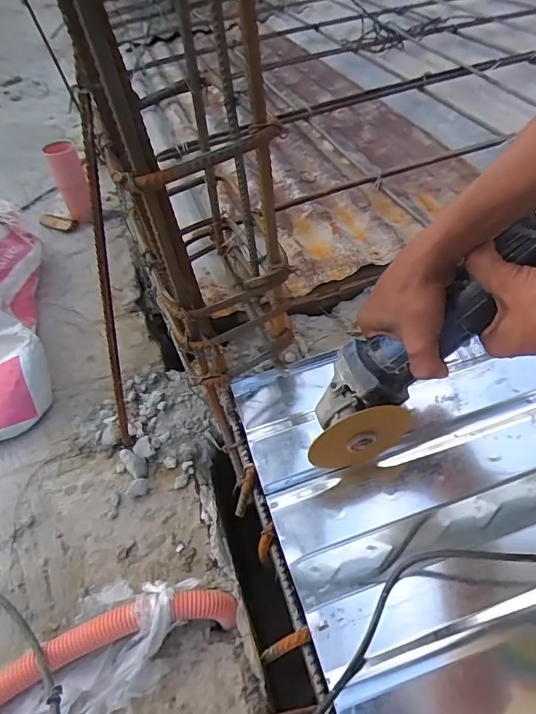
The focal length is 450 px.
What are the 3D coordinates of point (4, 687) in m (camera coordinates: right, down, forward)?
(-0.235, 0.296, 0.399)

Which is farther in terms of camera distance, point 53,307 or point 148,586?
point 53,307

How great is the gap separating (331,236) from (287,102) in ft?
1.79

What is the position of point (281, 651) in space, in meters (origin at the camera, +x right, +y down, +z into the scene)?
(0.013, 0.274, 0.416)

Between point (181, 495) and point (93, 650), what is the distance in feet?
0.55

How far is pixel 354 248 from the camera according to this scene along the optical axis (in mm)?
710

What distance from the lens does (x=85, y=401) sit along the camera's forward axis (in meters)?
0.63

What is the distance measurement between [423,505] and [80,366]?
1.686 feet

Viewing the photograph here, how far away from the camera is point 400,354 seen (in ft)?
1.31

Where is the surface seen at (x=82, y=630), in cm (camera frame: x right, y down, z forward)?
(-17.4, 25.6, 41.8)

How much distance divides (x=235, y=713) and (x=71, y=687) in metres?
0.15

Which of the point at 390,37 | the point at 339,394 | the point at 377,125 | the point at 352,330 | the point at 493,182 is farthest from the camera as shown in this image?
the point at 390,37

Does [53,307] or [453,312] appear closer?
[453,312]

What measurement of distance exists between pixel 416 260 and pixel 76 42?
1.006 feet

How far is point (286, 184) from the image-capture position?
863 mm

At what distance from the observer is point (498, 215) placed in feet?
1.07

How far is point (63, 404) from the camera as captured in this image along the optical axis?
0.63 m

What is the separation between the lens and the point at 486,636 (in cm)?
39.7

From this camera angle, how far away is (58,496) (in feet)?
1.76

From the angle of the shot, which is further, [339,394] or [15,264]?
[15,264]

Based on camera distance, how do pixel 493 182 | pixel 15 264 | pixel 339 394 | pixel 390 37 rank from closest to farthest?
1. pixel 493 182
2. pixel 339 394
3. pixel 15 264
4. pixel 390 37

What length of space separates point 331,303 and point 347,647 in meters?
0.46

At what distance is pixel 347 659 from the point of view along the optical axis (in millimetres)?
400
